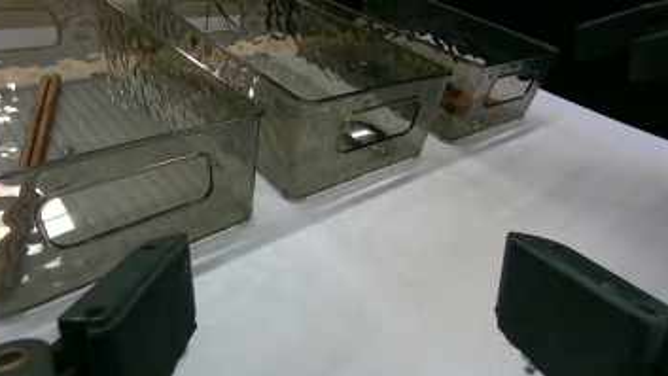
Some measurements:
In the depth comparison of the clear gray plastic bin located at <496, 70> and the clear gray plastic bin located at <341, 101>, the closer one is the clear gray plastic bin located at <341, 101>.
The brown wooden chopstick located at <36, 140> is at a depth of 28.8 cm.
